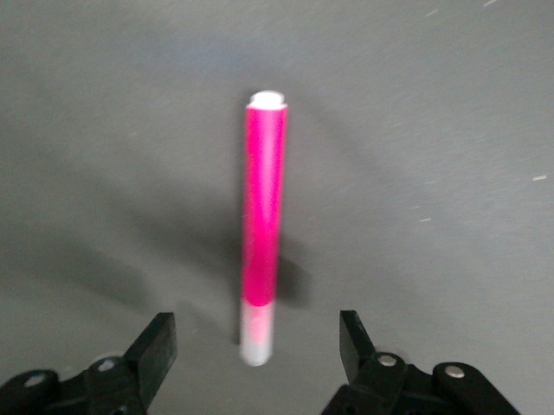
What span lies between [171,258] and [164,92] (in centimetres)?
7.7

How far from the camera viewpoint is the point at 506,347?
0.621 ft

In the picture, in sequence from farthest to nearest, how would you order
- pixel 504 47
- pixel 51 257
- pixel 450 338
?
pixel 450 338, pixel 51 257, pixel 504 47

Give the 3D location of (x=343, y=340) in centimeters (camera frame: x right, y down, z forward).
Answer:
(2.8, 5.6, 14.6)

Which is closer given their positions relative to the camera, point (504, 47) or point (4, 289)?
point (504, 47)

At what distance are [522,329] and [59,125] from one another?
0.841 feet

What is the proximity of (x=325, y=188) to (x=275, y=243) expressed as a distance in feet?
0.118

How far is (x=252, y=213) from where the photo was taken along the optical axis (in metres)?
0.146

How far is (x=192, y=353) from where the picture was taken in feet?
0.598

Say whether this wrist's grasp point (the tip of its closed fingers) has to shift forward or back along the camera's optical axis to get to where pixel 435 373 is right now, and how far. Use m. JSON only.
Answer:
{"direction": "back", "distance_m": 0.063}

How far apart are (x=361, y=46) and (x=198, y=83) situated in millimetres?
70

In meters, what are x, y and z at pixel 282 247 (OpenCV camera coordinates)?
(0.001, 0.018, 0.165)

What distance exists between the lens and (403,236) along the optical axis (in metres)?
0.166

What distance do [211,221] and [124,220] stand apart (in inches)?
1.62

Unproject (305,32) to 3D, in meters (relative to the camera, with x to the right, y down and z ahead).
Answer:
(0.010, -0.073, 0.136)

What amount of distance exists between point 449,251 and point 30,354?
22.7 centimetres

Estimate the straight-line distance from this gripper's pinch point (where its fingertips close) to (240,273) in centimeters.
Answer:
3.3

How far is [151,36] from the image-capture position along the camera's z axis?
0.134 m

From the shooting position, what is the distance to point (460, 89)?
14.5 cm

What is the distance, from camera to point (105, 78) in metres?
0.138

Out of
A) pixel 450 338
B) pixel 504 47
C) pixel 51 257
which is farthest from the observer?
pixel 450 338

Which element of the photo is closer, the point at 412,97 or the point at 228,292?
the point at 412,97

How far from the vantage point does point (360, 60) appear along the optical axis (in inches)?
5.51

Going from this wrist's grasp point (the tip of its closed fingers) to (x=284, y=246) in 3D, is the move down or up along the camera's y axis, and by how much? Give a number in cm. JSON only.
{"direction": "up", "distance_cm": 4.5}

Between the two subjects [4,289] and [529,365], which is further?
[529,365]

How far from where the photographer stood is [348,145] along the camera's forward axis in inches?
5.94

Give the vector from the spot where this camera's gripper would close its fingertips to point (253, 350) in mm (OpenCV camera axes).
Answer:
(-3, 10, 9)
